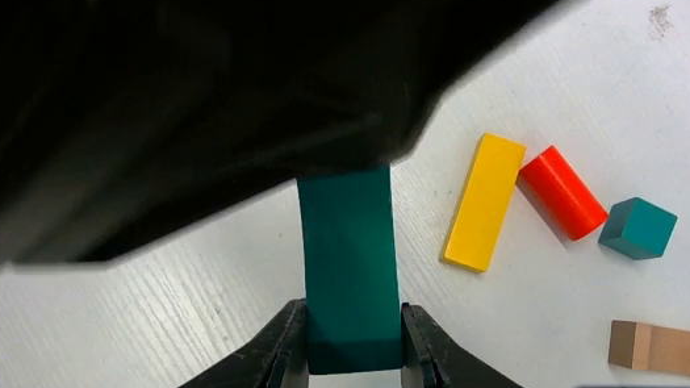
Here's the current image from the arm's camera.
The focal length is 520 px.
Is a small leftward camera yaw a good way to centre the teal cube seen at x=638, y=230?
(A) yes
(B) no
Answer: (B) no
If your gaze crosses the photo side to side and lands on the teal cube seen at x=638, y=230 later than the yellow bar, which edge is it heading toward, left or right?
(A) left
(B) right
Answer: (B) right
